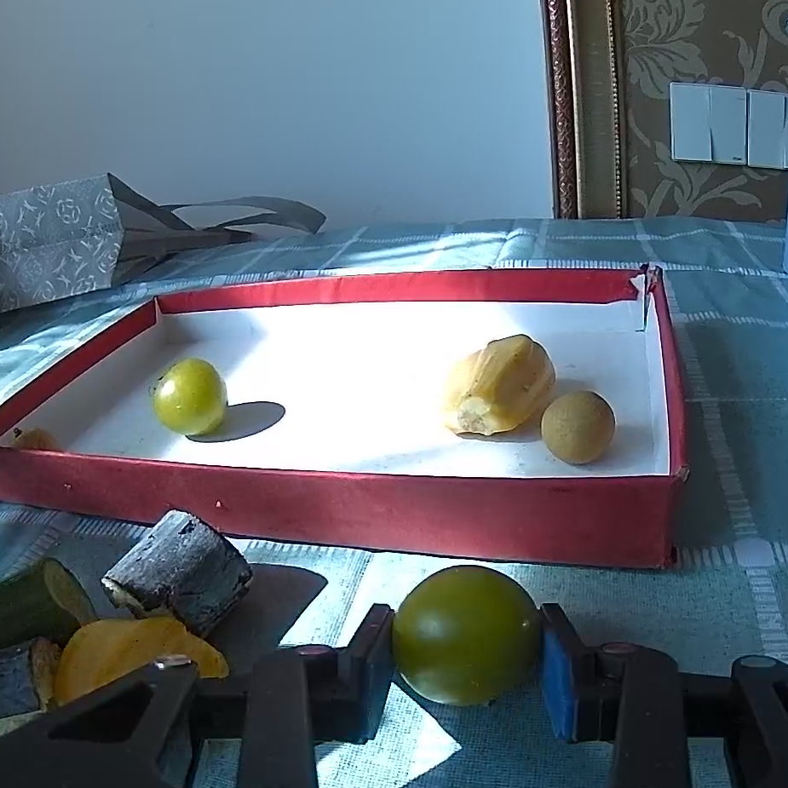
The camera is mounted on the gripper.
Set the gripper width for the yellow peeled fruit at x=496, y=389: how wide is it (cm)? Close to 5.1 centimetres.
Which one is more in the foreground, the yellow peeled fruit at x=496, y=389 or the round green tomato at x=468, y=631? Closer: the round green tomato
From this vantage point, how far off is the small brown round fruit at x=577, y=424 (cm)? The camera is 22.6 centimetres from the small brown round fruit at x=577, y=424.
